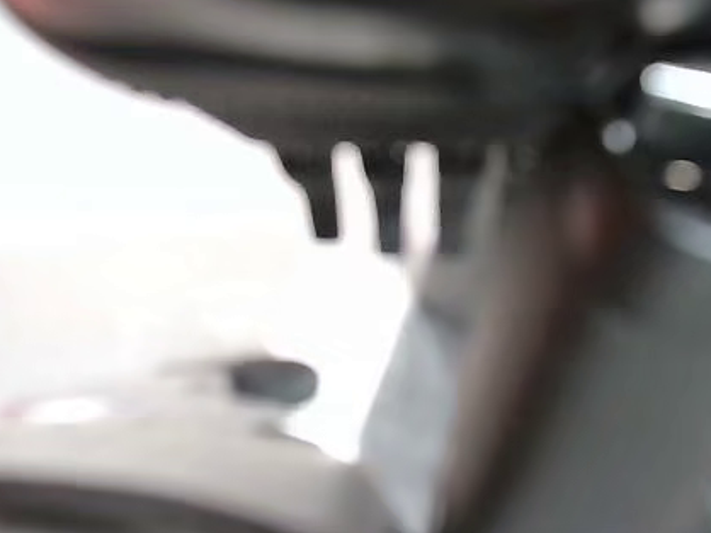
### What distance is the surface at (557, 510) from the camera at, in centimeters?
7.1cm

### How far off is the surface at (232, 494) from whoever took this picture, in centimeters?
8.0cm

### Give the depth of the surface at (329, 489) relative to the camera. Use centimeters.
8.8cm

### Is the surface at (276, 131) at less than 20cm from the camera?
yes

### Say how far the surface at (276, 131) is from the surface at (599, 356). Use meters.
0.048m

